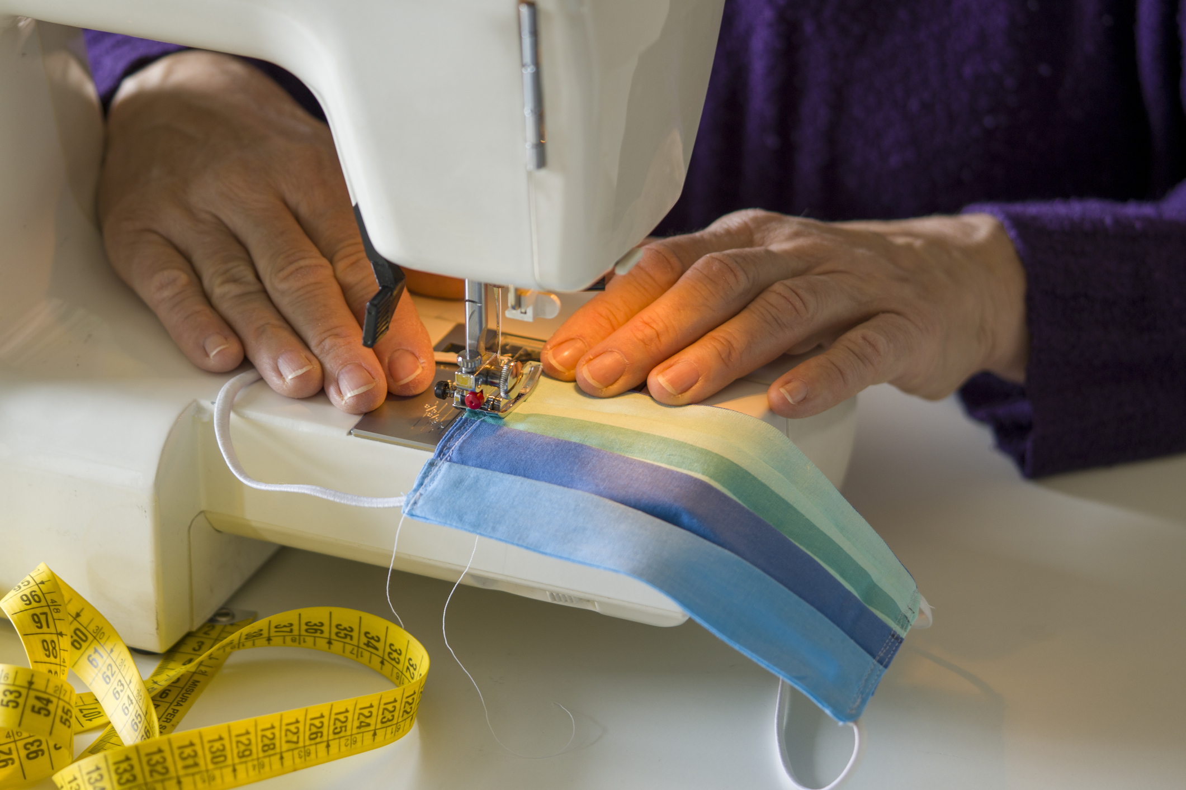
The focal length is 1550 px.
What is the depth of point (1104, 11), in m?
0.737
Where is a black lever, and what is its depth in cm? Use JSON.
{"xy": [384, 293], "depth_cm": 52.5}
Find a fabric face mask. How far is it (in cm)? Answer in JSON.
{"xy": [688, 525], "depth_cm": 48.7}
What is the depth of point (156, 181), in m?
0.609
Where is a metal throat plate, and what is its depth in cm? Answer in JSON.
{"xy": [426, 407], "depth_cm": 54.1}
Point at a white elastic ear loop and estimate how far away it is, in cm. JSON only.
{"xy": [277, 487], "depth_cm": 52.3}
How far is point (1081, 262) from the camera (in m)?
0.664
